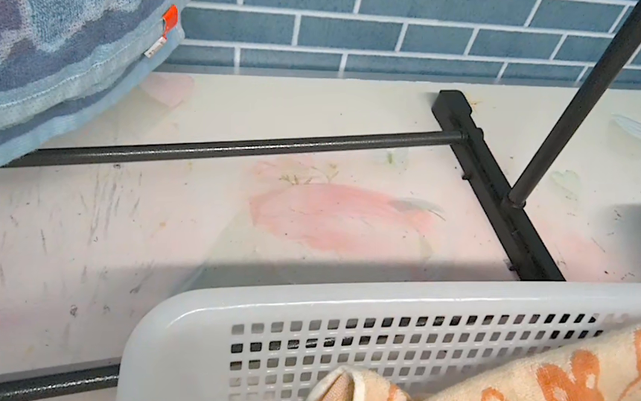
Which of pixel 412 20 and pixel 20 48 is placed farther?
pixel 412 20

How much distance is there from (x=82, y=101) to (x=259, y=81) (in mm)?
262

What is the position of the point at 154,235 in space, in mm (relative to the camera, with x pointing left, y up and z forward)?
(127, -27, 387)

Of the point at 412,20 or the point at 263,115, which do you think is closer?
the point at 263,115

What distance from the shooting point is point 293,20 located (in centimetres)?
53.3

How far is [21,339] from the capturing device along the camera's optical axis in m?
0.320

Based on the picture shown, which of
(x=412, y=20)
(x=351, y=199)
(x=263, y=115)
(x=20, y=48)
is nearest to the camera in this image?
(x=20, y=48)

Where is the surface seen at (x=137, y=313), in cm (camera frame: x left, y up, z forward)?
(12.6, -7.4, 34.5)

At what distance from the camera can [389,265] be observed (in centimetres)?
41.0

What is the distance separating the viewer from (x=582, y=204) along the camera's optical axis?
0.500m

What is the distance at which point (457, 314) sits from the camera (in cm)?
28.5

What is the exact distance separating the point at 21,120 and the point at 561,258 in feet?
1.397

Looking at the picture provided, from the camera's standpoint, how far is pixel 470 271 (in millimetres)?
421

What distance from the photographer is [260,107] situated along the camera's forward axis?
1.642 ft

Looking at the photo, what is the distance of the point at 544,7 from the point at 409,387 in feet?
1.539

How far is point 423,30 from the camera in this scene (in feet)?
1.894

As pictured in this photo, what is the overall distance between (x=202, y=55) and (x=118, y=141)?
0.469 feet

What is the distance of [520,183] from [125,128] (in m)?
0.350

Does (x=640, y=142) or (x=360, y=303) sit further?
(x=640, y=142)

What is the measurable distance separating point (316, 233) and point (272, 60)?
0.226m

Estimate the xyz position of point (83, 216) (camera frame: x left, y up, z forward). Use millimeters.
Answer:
(180, -13, 385)

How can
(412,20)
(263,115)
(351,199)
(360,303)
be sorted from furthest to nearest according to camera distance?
1. (412,20)
2. (263,115)
3. (351,199)
4. (360,303)

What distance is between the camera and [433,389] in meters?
0.315
